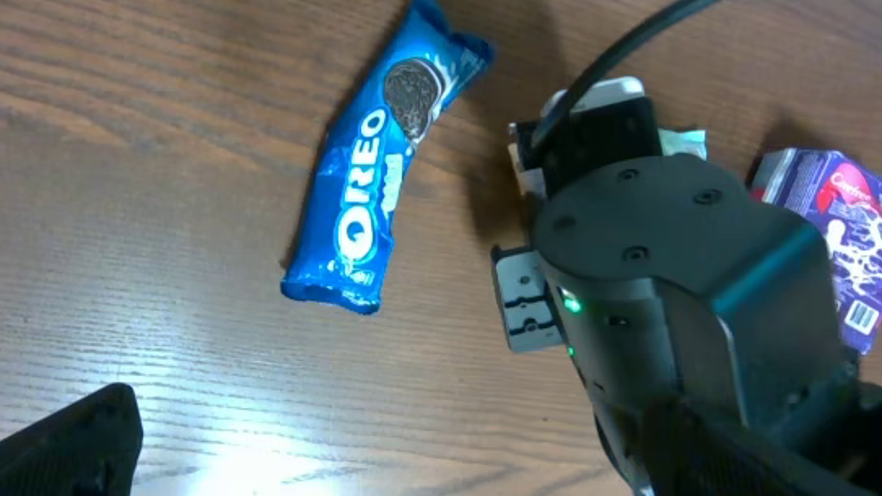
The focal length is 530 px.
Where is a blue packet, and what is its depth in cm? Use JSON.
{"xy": [433, 62], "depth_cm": 30.2}
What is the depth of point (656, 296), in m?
0.14
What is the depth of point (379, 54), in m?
0.33
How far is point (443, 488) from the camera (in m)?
0.36
